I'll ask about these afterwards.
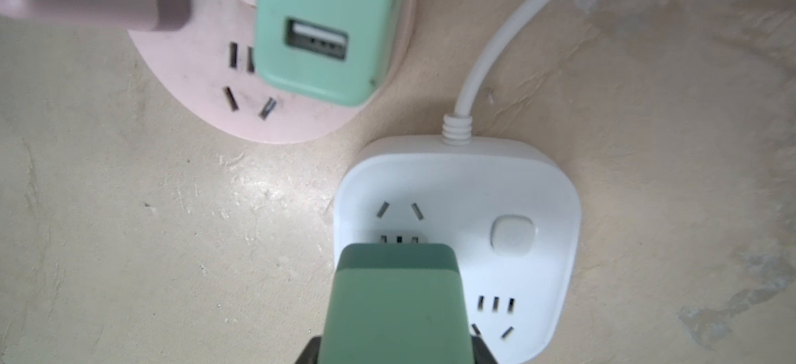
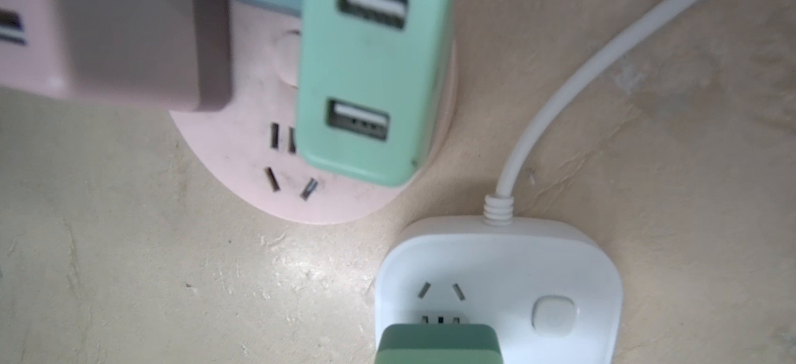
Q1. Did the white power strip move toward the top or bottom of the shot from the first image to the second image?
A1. bottom

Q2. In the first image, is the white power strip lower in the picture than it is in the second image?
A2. no

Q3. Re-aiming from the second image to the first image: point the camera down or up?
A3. down

